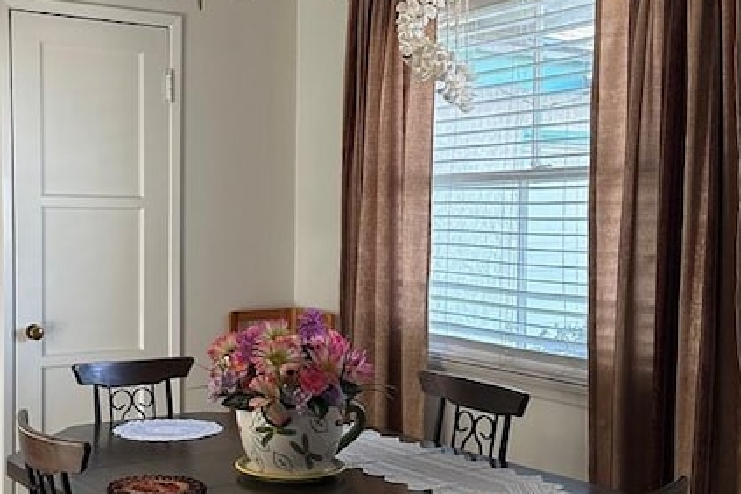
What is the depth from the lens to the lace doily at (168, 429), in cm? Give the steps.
Edge pixels: (113, 432), (222, 428)
True span parallel to the image plane ≈ 32.5 cm
Span in pixels = sqrt((222 - 113)^2 + (432 - 428)^2) = 109 px
Focal length ≈ 1030 px
Distance from the camera = focal length * true span / span in pixels = 1030 * 32.5 / 109 = 307.1 cm
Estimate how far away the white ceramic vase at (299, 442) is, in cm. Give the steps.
Edge pixels: (238, 435), (362, 430)
True span parallel to the image plane ≈ 30.0 cm
Span in pixels = sqrt((362 - 238)^2 + (435 - 430)^2) = 124 px
Distance from the camera = focal length * true span / span in pixels = 1030 * 30.0 / 124 = 249.2 cm
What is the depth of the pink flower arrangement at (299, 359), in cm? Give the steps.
Edge pixels: (208, 367), (370, 367)
True span parallel to the image plane ≈ 38.4 cm
Span in pixels = 370 - 208 = 162 px
Distance from the camera = focal length * true span / span in pixels = 1030 * 38.4 / 162 = 244.1 cm
